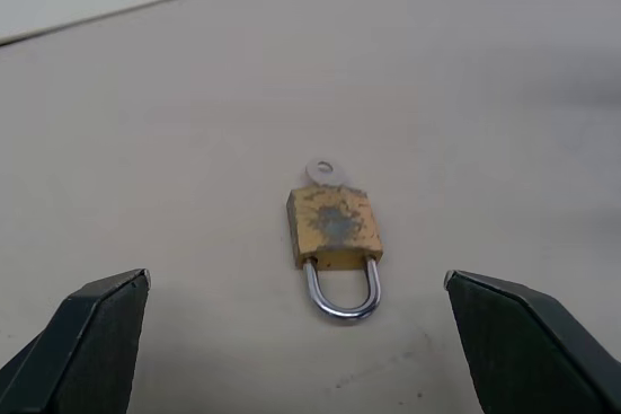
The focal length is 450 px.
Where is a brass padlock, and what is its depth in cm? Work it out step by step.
Position in the image: (334, 227)
Edge pixels: (293, 252), (379, 239)
Size in pixels = √((379 - 293)² + (252 - 239)²) = 87 px
Physical size ≈ 2.4 cm
Distance = focal length · physical size / size in pixels = 450 · 2.4 / 87 = 12.4 cm
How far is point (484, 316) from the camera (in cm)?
8.6
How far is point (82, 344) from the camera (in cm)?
6.7
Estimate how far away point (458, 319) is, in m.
0.096
